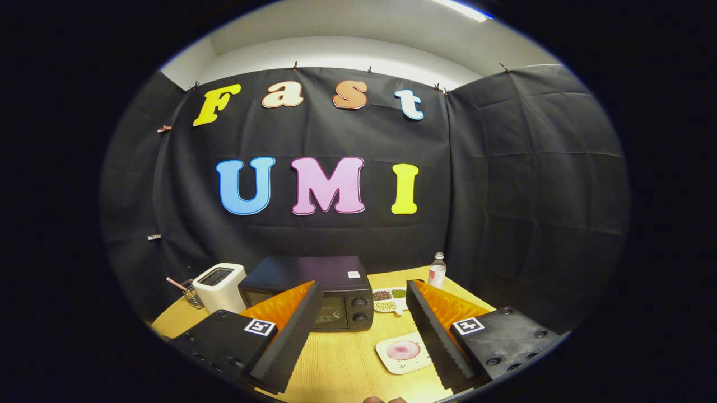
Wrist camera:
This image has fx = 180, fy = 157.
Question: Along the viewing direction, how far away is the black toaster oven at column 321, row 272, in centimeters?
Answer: 45.4 cm.

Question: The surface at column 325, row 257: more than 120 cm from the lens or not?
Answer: No.

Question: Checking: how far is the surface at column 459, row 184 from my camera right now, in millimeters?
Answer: 1065 mm.

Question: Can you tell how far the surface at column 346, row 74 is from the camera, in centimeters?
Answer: 87.1 cm.

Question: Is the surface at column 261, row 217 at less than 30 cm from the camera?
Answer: No.

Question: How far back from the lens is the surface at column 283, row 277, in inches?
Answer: 16.1 in.

